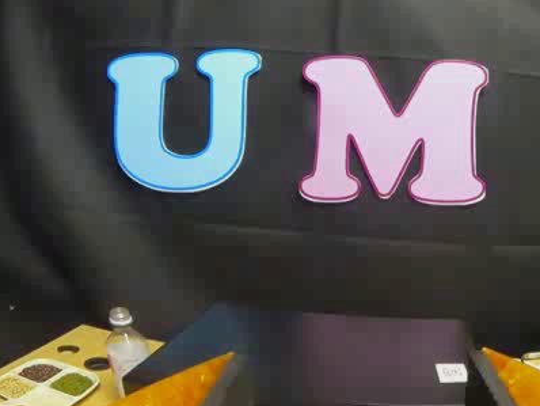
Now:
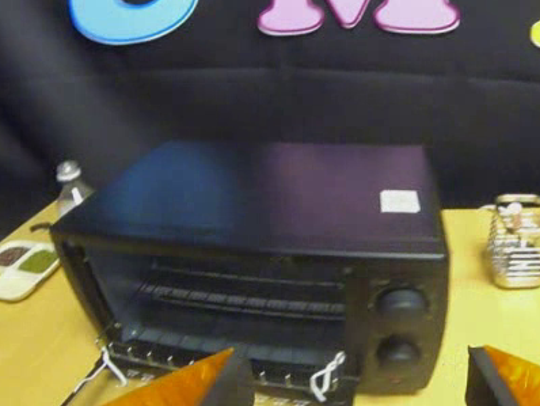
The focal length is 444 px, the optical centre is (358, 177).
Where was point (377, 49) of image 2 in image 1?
[409, 218]
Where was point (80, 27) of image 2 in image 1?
[123, 166]
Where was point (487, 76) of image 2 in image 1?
[510, 242]
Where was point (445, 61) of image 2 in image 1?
[471, 227]
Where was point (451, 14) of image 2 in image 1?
[478, 186]
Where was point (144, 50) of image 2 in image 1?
[186, 199]
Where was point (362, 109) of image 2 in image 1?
[393, 271]
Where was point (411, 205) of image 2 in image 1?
[463, 381]
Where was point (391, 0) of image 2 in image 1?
[424, 173]
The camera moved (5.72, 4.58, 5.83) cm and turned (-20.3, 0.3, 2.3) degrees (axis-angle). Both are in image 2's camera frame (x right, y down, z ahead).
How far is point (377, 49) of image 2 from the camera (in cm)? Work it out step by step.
Match in image 1: (409, 218)
Lens distortion: too large to triangulate
Depth by eye ≈ 77.1 cm
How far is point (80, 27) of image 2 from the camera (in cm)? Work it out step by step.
Match in image 1: (123, 166)
Lens distortion: too large to triangulate
Depth by eye ≈ 69.6 cm
